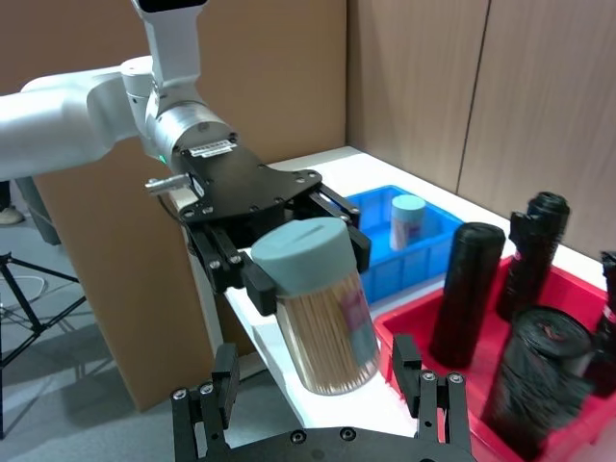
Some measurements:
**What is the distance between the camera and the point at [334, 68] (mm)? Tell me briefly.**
Close to 911 millimetres.

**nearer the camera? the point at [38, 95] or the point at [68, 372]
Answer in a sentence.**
The point at [38, 95] is nearer the lens.

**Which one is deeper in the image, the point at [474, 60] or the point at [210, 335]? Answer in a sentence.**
The point at [210, 335] is deeper.

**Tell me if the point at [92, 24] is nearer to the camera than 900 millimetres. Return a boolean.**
true

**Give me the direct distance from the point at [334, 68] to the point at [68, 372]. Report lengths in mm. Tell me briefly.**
Roughly 1257 millimetres.

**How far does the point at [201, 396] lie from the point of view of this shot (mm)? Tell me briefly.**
Depth: 138 millimetres.

